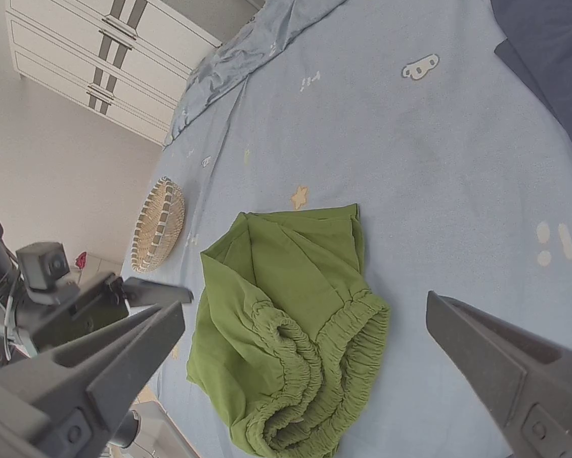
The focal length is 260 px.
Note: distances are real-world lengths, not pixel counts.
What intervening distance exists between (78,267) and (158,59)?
2711 millimetres

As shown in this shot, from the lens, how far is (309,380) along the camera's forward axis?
9.05 inches

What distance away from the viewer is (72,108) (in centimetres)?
197.7

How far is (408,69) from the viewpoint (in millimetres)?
271

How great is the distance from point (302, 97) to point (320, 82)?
4.6 centimetres

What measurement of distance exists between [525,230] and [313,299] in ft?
0.63

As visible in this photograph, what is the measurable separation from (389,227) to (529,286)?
13.5cm

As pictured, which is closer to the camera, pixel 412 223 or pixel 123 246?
pixel 412 223

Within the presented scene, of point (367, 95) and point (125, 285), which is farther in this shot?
point (367, 95)

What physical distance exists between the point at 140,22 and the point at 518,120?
1.70 m

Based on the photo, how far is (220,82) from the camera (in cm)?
83.0

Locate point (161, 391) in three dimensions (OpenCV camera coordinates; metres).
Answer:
(-0.271, 0.365, 0.518)

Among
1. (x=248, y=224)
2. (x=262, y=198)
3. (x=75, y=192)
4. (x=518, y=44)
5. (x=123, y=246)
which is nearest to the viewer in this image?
(x=518, y=44)

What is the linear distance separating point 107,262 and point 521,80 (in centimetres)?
385.4

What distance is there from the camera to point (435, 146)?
22.8 centimetres

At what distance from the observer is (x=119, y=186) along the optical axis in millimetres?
2603

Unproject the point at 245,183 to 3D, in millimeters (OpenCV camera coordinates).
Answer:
(-80, -85, 498)

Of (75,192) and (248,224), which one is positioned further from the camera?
(75,192)

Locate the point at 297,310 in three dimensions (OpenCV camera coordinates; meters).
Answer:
(0.011, 0.082, 0.262)

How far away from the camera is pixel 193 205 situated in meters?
0.68

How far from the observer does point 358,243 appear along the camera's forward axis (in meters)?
0.26

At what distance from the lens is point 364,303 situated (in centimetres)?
22.0

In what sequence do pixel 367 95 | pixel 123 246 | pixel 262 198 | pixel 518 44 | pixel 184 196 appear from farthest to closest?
pixel 123 246 > pixel 184 196 > pixel 262 198 > pixel 367 95 > pixel 518 44
